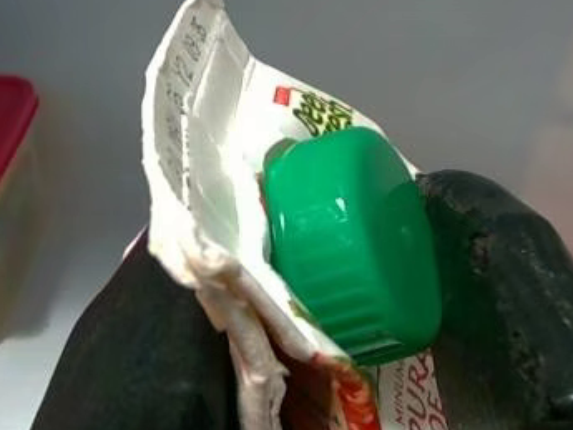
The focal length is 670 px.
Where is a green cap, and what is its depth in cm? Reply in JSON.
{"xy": [351, 229], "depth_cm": 7.0}
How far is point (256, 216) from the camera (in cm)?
7.3
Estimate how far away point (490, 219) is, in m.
0.07
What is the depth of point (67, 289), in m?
0.24
